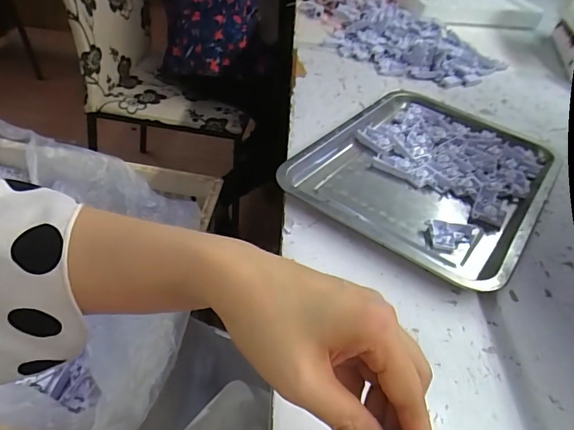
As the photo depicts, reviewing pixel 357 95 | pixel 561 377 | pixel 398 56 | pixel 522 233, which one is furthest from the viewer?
pixel 398 56

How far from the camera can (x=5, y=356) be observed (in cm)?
29.8

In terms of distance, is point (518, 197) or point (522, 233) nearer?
point (522, 233)

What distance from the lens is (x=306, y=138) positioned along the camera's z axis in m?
0.603

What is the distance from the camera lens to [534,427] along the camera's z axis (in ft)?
1.053

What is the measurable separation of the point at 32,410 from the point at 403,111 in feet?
2.139

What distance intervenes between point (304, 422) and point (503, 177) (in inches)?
16.23

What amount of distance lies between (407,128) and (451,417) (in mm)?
407

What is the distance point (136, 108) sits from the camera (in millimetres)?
1174

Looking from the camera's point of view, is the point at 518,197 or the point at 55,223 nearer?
the point at 55,223

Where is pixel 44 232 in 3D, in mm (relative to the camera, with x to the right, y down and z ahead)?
(-146, 11, 262)

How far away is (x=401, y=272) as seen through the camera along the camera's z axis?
415 millimetres

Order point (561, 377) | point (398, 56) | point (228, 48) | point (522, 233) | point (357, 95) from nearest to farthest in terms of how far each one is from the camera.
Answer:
point (561, 377)
point (522, 233)
point (357, 95)
point (398, 56)
point (228, 48)

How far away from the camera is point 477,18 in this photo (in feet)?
3.602

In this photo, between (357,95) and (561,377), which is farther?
(357,95)

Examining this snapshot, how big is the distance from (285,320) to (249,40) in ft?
3.617

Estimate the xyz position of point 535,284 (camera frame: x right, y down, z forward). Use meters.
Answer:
(0.248, 0.069, 0.432)

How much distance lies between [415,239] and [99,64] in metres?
1.030

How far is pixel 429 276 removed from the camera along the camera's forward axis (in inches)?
16.25

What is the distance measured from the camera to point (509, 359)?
1.189ft

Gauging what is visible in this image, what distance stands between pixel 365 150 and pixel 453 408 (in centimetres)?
34.4

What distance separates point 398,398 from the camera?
207 mm

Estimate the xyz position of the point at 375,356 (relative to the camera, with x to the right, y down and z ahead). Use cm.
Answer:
(4.1, 6.6, 20.3)
